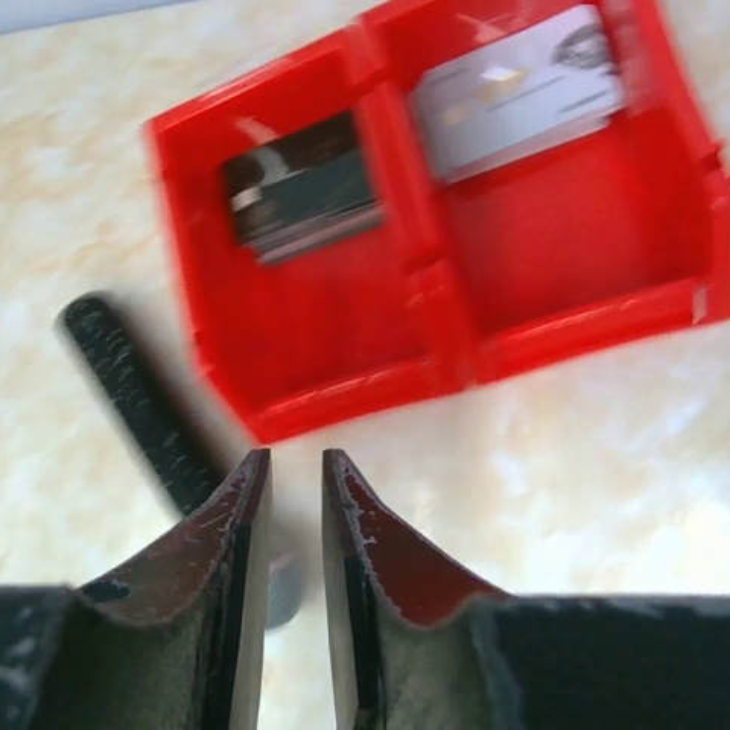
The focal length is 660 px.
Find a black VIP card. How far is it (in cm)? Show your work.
Pixel: (301, 198)
Edges: (282, 137), (317, 245)
Size in the image = sqrt((317 - 282)**2 + (245 - 137)**2) = 114 px
True size ~ 6.4 cm
Depth = focal length * true size / size in the image = 660 * 6.4 / 114 = 37.1 cm
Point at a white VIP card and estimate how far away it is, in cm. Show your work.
Pixel: (525, 95)
Edges: (496, 42), (539, 151)
Size in the image = sqrt((539 - 496)**2 + (151 - 42)**2) = 117 px
True size ~ 6.0 cm
Depth = focal length * true size / size in the image = 660 * 6.0 / 117 = 33.8 cm
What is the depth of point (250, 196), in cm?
37.9
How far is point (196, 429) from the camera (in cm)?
39.1
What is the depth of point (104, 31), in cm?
46.5
